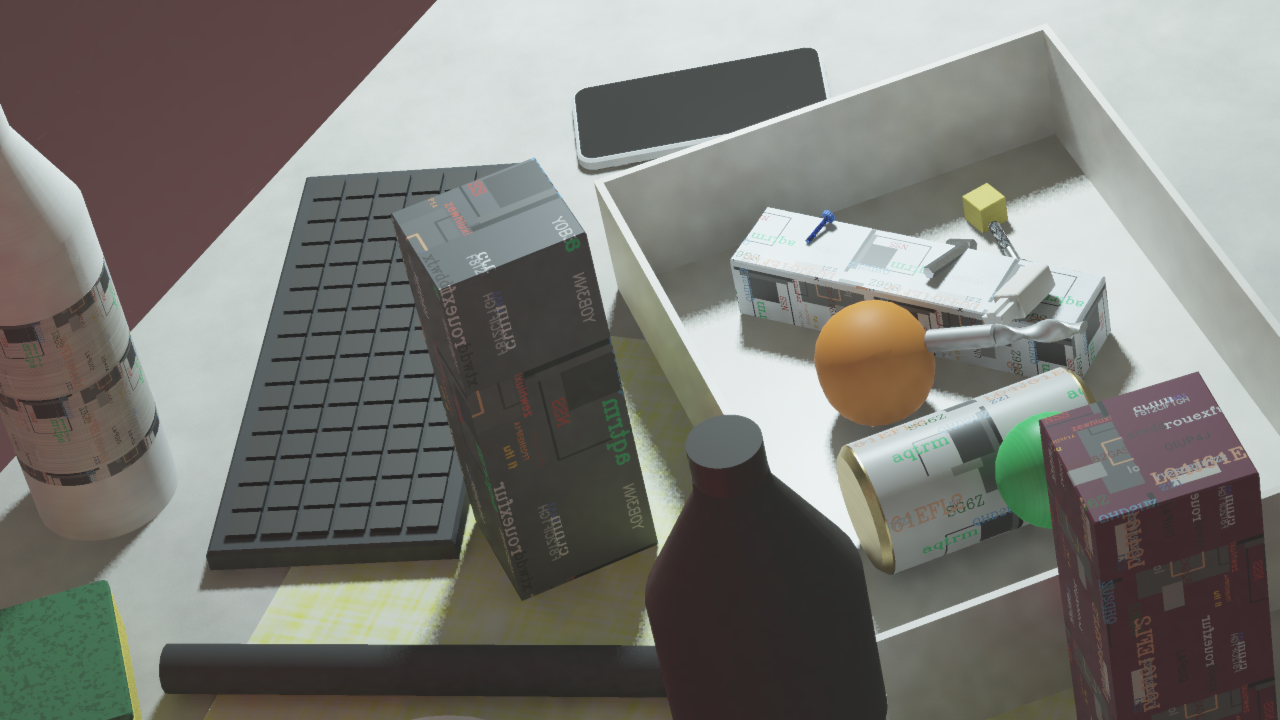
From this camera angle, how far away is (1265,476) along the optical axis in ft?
5.75

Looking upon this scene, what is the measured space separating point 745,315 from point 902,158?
129 millimetres

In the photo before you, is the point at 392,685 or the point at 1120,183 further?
the point at 1120,183

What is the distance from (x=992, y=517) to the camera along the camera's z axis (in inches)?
67.60

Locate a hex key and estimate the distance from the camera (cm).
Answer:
(949,256), 184.7 cm

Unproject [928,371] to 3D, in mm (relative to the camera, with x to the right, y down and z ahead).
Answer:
(144, 6, 1796)

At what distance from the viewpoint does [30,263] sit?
1.74 metres

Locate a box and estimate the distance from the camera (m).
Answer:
(527, 376), 1.694 m

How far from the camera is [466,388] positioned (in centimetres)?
168.4

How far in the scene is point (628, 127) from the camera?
203.5cm

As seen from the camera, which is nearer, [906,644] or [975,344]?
[906,644]

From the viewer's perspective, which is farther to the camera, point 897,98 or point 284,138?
point 284,138

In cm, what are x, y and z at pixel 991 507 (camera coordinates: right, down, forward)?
(16.7, 7.0, 171.3)

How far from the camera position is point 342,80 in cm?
334.8

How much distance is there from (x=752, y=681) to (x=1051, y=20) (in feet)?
2.46

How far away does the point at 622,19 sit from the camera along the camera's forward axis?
6.977 ft

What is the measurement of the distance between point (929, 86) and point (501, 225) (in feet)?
1.13

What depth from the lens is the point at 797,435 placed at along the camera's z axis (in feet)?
6.00

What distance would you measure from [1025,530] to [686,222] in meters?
0.29
